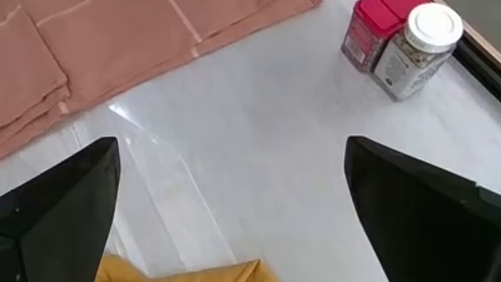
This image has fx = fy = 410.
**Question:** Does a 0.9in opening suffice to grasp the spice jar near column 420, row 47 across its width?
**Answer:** no

